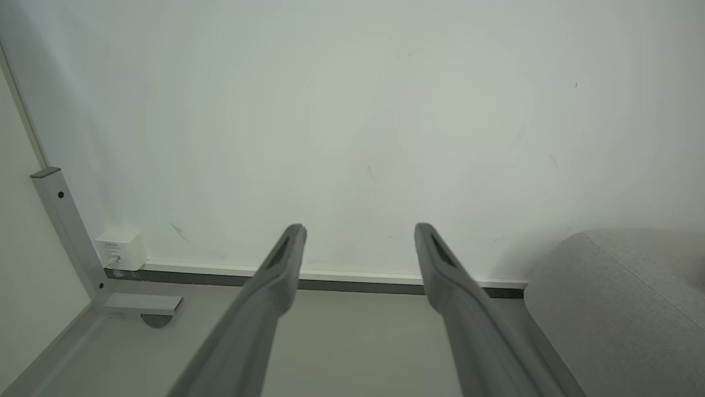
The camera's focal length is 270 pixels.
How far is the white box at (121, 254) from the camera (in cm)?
69.5
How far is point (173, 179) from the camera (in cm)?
61.3
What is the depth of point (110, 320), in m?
0.623
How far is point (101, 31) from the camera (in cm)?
47.4
